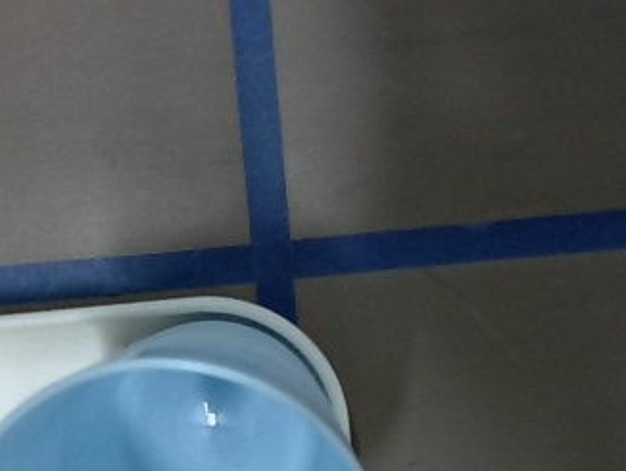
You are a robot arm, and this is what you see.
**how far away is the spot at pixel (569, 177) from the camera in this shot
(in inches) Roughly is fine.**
9 inches.

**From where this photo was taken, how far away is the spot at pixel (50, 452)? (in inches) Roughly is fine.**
7 inches.

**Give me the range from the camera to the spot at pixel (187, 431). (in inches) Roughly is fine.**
9 inches.

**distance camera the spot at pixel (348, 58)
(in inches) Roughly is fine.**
9 inches.

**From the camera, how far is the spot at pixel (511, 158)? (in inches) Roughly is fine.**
9 inches.

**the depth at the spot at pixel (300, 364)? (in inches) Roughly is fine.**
8 inches.

